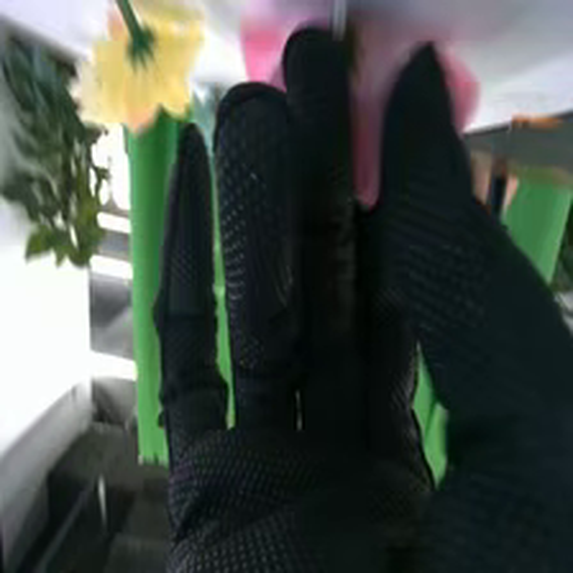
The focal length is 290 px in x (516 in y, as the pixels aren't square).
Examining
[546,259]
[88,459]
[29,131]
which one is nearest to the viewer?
[546,259]

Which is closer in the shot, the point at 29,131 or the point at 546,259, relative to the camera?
the point at 546,259

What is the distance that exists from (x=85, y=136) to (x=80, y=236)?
46.2 centimetres

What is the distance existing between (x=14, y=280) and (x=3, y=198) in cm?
38.2

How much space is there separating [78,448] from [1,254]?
1.23 metres

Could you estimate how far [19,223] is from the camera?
2260mm

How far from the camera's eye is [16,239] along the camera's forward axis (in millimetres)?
2254

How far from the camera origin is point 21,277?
7.626 feet

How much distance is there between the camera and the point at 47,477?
8.706ft

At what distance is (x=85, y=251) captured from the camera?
2.42m

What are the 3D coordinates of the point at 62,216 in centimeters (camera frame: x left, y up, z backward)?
(181.0, 30.8, -228.7)

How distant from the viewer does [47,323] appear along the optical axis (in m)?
2.58

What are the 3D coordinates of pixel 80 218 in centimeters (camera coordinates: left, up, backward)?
(171.4, 30.5, -235.2)

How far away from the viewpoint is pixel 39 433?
259.9cm

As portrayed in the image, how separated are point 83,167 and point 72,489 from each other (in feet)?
5.50

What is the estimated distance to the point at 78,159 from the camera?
2.27 m

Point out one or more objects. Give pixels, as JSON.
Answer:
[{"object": "pink flower", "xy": [454, 95]}, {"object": "yellow flower", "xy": [134, 65]}]
